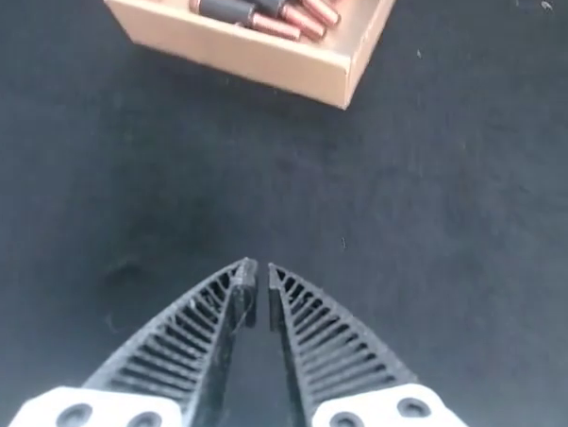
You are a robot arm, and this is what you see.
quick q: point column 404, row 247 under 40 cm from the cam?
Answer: yes
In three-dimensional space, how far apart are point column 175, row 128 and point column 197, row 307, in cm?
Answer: about 19.2 cm
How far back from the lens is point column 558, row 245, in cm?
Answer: about 23.0 cm
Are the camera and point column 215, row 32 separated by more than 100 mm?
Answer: yes
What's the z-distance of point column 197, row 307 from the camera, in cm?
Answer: about 11.1 cm
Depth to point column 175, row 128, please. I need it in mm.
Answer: about 278 mm
